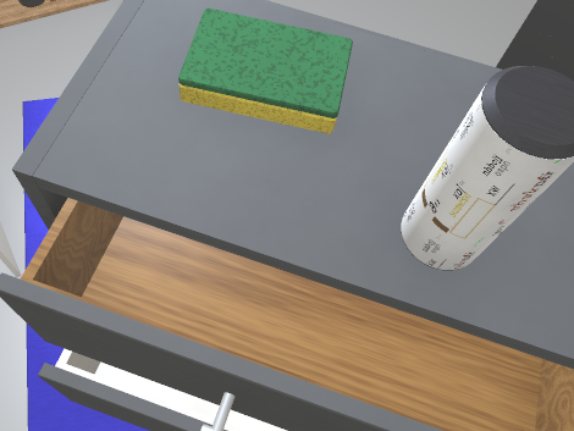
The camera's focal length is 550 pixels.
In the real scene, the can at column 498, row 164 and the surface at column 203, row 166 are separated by 195 mm, point to point.
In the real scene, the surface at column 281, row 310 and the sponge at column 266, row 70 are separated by 206 mm, point to point.
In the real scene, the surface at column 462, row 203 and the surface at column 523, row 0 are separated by 2489 mm, point to point.
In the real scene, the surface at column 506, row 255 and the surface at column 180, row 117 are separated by 243 mm, point to point.
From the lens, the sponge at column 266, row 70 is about 395 mm away.
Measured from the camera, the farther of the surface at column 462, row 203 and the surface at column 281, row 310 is the surface at column 281, row 310.
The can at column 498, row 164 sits 261 mm from the camera.
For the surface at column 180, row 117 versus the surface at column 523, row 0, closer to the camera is the surface at column 180, row 117.
